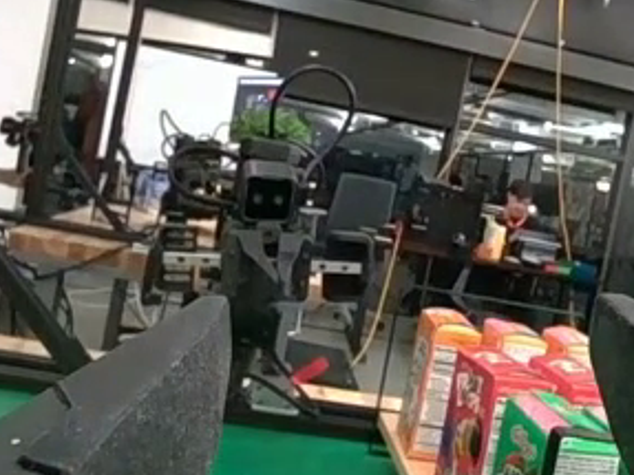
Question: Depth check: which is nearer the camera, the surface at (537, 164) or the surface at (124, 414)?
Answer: surface at (124, 414)

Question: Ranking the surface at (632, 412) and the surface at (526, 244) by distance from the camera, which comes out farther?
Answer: surface at (526, 244)

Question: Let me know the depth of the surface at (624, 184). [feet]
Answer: 14.5

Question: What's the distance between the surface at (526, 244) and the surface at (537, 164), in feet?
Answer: 1.7

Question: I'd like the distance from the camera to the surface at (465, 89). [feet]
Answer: 14.2

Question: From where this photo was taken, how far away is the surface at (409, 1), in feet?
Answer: 14.1

